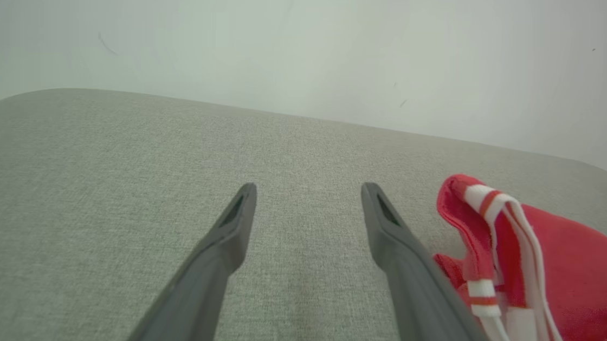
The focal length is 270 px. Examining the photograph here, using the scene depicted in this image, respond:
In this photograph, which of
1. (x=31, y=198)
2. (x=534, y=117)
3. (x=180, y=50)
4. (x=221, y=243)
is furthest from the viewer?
(x=534, y=117)

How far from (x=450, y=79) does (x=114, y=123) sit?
54.4cm

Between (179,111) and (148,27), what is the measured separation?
21.2cm

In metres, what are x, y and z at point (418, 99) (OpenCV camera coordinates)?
(0.225, -0.140, 0.515)

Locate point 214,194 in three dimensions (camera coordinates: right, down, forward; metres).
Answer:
(-0.066, 0.018, 0.197)

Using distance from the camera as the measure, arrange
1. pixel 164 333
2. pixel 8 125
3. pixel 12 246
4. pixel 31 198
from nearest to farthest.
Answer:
pixel 164 333 → pixel 12 246 → pixel 31 198 → pixel 8 125

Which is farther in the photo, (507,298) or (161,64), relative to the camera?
(161,64)

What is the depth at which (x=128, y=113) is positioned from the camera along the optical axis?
0.282 metres

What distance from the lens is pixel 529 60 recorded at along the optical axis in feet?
1.601

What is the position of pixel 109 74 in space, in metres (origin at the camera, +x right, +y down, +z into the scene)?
(-0.332, -0.165, 0.439)

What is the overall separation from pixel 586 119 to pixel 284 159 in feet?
2.425

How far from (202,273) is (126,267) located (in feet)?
0.336

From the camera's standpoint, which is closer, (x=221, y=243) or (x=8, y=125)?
(x=221, y=243)

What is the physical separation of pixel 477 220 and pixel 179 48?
1.559 ft

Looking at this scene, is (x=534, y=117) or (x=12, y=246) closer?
(x=12, y=246)

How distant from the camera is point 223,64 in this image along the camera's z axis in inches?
17.56

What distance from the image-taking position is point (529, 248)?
0.104 m

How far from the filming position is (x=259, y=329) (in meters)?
0.132

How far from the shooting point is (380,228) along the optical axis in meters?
0.078

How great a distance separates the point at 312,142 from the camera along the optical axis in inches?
11.46

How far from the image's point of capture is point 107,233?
156 mm

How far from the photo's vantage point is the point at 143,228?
16.4 cm

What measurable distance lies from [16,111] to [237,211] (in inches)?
12.97
